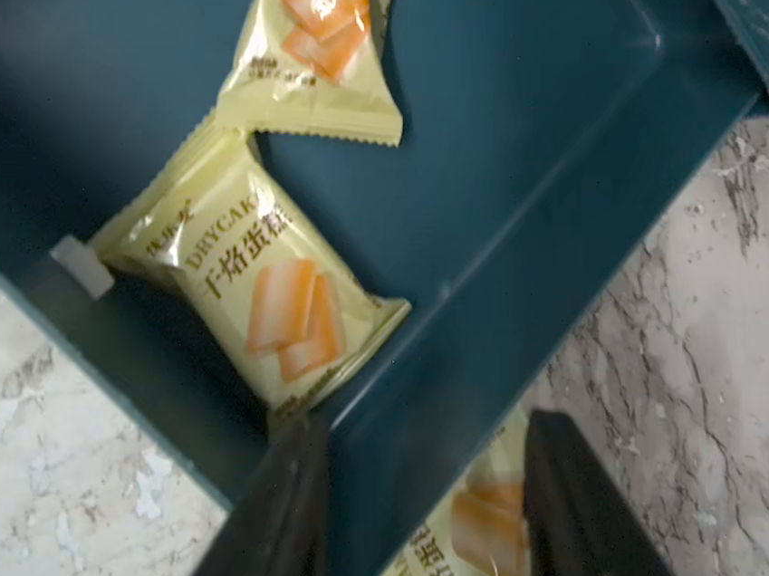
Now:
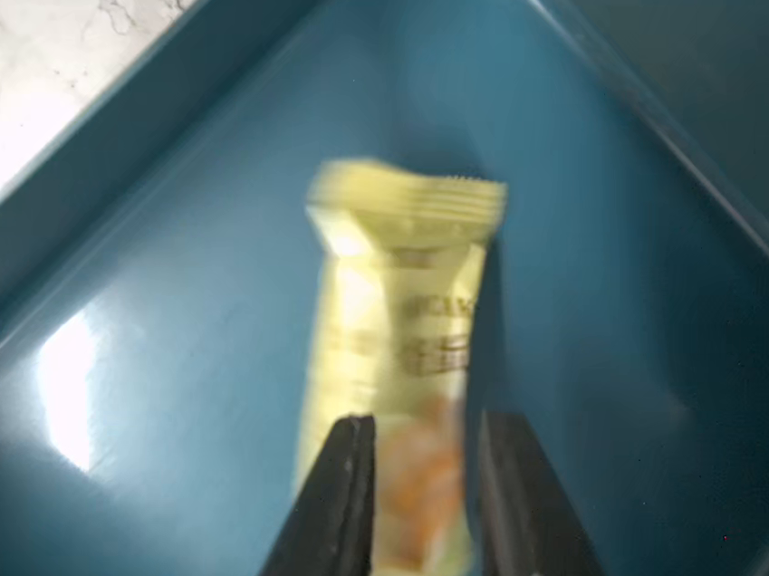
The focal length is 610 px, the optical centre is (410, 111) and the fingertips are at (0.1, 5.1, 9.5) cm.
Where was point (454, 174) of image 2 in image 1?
out of view
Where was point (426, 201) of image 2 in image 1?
out of view
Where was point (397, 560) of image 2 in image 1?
[312, 66]
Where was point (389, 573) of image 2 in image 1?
[305, 71]
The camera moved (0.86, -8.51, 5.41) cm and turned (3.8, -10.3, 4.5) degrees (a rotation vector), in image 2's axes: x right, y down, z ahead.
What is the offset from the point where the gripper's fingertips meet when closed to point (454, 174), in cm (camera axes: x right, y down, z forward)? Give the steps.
Match in image 1: out of view, so can't triangulate
Depth ~ 16.0 cm
Right of the camera ~ 1.2 cm
Down from the camera ~ 1.5 cm
Offset = (right, down, depth) - fingertips = (1.2, 1.5, 16.0) - (0.1, 5.1, 9.5) = (1.1, -3.6, 6.5) cm
Would closing now pinch that exact spot? no
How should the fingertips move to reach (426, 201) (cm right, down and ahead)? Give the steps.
Match in image 1: out of view, so can't triangulate
Depth ~ 13.7 cm
Right of the camera = (x - centre x) * depth / focal length = (426 - 410) * 13.7 / 610 = 0.4 cm
Down from the camera = (y - centre y) * depth / focal length = (201 - 111) * 13.7 / 610 = 2.0 cm
Offset = (right, down, depth) - fingertips = (0.4, 2.0, 13.7) - (0.1, 5.1, 9.5) = (0.3, -3.1, 4.2) cm
Would closing now pinch that exact spot? no
